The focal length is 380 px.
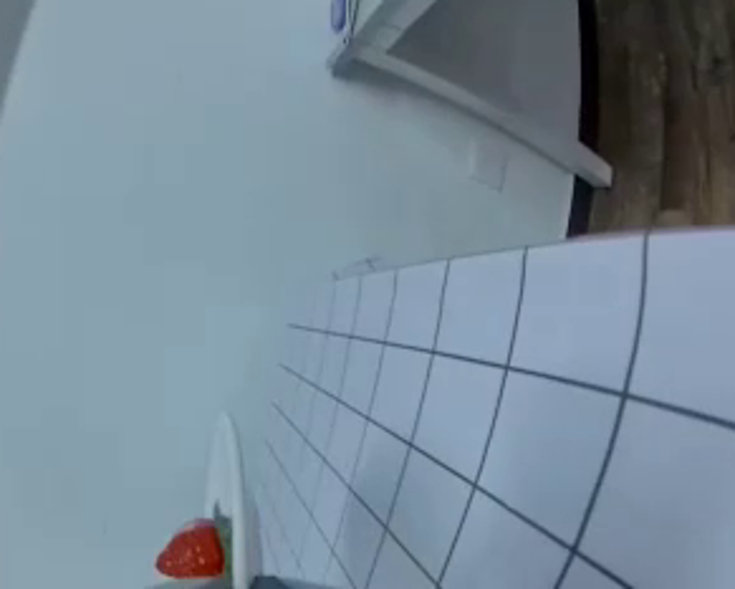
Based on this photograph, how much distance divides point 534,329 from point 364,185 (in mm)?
567

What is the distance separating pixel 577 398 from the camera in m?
0.171

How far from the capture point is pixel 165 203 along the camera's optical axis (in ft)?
1.860

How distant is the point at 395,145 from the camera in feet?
2.460

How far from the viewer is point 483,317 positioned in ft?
0.789

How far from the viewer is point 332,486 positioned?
343mm

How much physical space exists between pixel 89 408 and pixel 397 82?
0.835 metres

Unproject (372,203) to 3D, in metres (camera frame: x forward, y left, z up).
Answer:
(0.730, -0.012, 0.167)

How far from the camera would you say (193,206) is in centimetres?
58.8

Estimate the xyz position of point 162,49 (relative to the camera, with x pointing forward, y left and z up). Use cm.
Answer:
(55.8, 31.0, 43.7)

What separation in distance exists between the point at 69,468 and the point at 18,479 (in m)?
0.109

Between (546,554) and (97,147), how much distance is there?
28.47 inches

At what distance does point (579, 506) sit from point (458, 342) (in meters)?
0.125

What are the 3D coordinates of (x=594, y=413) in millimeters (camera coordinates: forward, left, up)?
(161, -101, -46)

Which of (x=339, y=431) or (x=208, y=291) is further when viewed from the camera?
(x=208, y=291)

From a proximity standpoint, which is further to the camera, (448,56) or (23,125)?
(448,56)

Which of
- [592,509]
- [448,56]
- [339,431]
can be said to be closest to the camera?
[592,509]

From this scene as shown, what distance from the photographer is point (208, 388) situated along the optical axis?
0.602 m

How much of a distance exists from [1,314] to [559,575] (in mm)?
750

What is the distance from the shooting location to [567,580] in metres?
0.137

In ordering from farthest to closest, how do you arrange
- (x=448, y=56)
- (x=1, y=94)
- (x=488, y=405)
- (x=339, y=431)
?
(x=448, y=56)
(x=1, y=94)
(x=339, y=431)
(x=488, y=405)

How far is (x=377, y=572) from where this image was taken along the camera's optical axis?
0.242 metres

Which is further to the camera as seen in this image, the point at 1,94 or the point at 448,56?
the point at 448,56
